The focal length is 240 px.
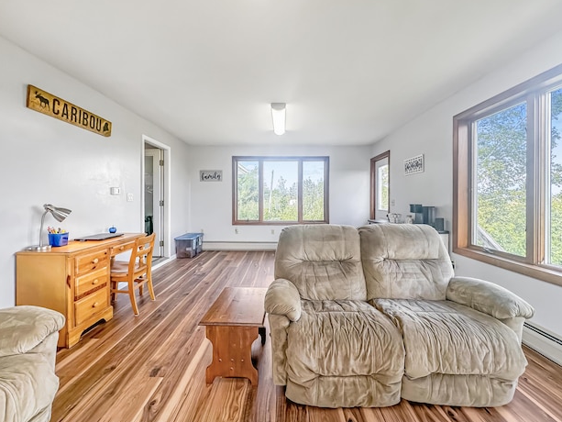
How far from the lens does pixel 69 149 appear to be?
253cm

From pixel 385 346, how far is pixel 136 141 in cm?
403

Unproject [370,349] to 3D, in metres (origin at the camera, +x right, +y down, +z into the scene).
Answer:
(0.51, 0.79, 1.39)

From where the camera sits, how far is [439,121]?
3.21 m

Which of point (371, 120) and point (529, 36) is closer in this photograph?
point (529, 36)

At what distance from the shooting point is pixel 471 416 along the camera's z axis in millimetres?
1400

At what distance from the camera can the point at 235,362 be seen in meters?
1.62

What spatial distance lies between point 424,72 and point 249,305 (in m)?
2.76

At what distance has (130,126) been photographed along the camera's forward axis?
3.53 metres

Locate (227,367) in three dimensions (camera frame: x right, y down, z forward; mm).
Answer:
(-353, 1037, 1625)

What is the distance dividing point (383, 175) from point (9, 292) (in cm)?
583

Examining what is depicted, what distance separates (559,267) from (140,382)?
10.7 feet

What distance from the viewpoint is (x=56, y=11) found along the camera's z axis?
5.39 ft

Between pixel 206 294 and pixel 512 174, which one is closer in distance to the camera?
pixel 512 174

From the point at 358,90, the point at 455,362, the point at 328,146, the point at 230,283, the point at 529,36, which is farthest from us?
the point at 328,146

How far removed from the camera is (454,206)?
293 centimetres

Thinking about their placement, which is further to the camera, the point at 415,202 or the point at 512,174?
the point at 415,202

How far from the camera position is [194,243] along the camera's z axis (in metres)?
5.17

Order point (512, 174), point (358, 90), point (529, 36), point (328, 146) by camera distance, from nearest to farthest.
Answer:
point (529, 36)
point (512, 174)
point (358, 90)
point (328, 146)

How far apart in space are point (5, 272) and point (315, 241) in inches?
99.8

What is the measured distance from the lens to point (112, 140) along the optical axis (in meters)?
3.17

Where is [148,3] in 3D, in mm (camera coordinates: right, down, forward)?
(-861, -1355, 1567)

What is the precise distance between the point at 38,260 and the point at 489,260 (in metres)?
4.13
